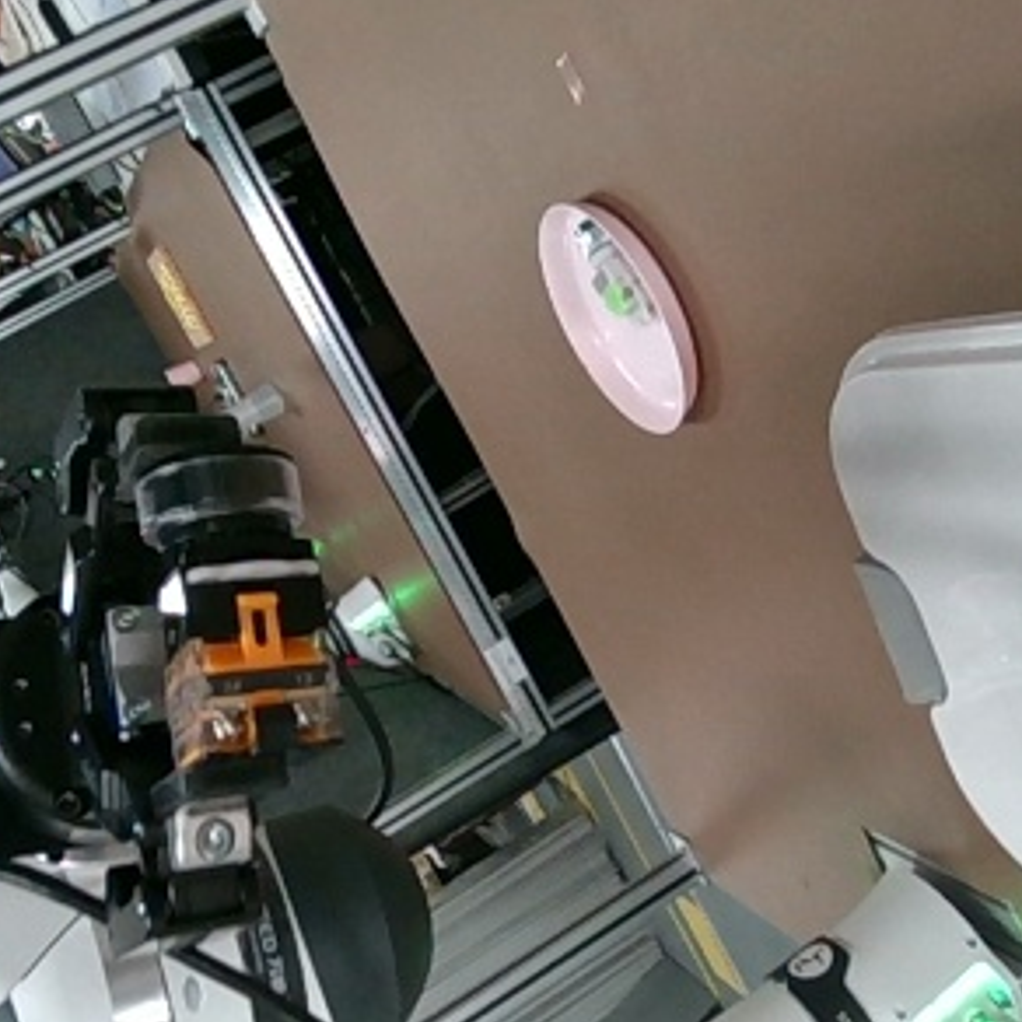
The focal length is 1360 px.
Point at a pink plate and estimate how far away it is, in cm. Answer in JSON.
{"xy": [614, 295], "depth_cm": 96.2}
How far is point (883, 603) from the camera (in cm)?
53.3
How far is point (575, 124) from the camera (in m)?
0.92
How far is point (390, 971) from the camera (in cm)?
42.7
